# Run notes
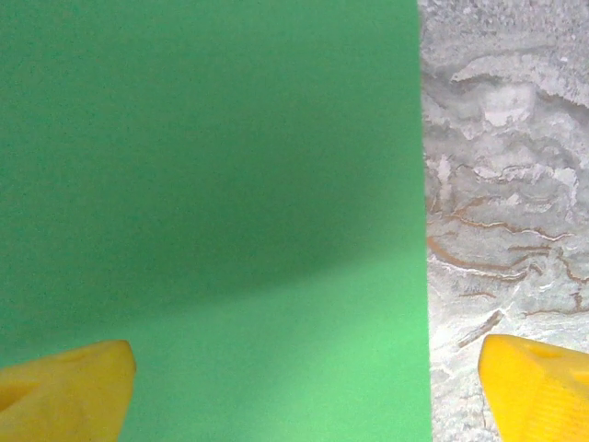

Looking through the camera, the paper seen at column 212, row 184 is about 11.6 cm away.
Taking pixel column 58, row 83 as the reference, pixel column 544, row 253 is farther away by 5.4 cm.
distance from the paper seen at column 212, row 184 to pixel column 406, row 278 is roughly 8.1 cm
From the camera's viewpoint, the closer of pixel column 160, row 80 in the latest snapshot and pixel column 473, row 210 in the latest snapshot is pixel column 160, row 80 in the latest snapshot.
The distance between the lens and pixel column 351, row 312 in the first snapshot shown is 13.6 cm.
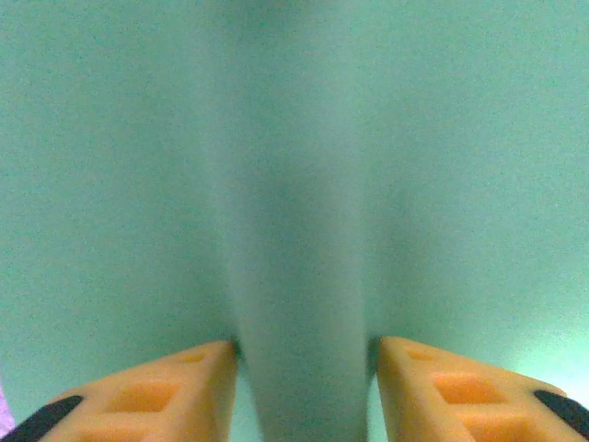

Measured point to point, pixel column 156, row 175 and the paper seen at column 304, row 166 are 3.1 cm apart.
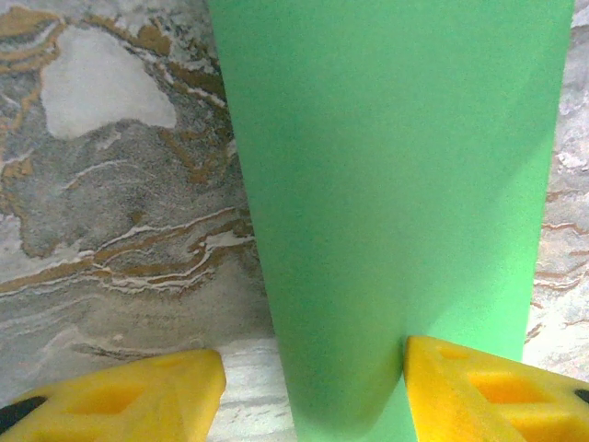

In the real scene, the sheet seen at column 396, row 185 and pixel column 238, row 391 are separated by 6.7 cm, point to point.
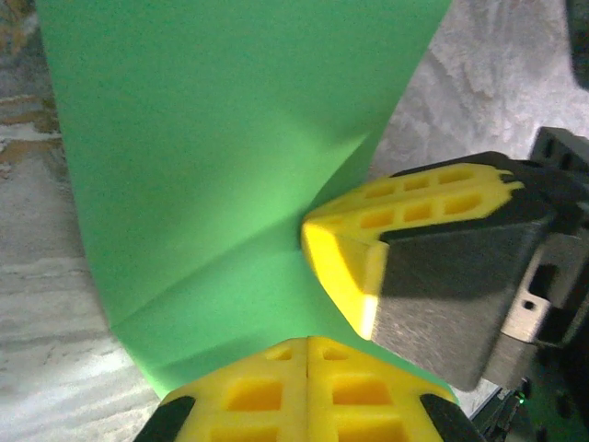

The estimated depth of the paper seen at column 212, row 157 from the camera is 9.8 cm.
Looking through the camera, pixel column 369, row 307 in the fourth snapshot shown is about 10.3 cm away.
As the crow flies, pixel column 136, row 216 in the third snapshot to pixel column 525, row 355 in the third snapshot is 14.3 cm.
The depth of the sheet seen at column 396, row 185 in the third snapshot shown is 8.5 cm.
